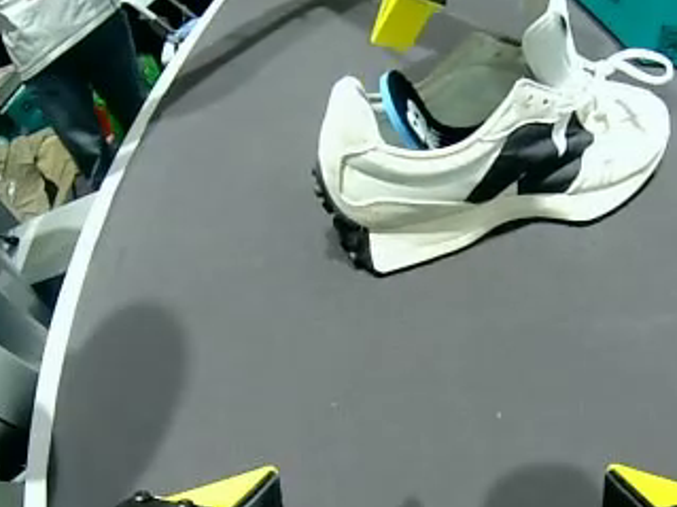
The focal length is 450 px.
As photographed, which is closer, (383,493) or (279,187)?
(383,493)

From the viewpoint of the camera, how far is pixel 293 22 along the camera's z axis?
0.644 meters

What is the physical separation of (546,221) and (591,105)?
0.094 metres

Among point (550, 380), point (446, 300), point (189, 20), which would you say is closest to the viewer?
point (550, 380)

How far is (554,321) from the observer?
0.845 feet

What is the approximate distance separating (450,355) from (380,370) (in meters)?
0.044

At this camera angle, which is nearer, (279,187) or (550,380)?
(550,380)

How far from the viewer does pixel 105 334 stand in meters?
0.349

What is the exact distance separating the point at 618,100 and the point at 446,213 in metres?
0.160

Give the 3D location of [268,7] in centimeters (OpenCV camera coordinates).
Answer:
(-14.9, -44.6, 72.9)

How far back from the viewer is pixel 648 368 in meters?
0.221

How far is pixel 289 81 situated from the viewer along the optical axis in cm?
51.4

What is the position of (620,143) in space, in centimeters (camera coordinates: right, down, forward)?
(19.4, -8.6, 26.9)

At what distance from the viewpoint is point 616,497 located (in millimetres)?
75

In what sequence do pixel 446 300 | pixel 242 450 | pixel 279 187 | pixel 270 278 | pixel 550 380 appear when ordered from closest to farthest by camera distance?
1. pixel 550 380
2. pixel 242 450
3. pixel 446 300
4. pixel 270 278
5. pixel 279 187

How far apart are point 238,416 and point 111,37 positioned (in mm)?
1148

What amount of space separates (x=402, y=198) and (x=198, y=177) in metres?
0.255

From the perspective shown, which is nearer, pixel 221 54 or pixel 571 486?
pixel 571 486

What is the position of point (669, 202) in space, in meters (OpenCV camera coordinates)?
(0.261, -0.051, 0.291)

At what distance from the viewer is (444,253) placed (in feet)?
1.001

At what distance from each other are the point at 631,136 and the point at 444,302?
185mm

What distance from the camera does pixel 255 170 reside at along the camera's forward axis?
1.373ft

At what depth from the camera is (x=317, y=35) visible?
0.588 m
